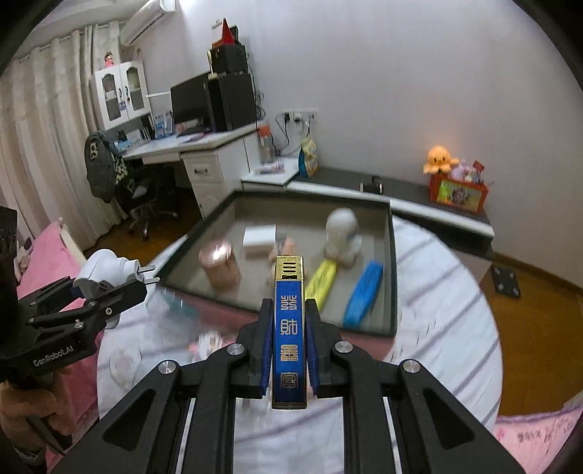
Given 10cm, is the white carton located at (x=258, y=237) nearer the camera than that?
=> No.
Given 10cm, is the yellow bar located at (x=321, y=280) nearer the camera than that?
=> No.
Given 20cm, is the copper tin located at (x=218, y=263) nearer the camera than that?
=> No.
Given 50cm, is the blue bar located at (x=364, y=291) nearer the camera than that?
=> Yes.
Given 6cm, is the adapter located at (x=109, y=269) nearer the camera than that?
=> No.
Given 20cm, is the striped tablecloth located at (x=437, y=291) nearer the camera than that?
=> No.
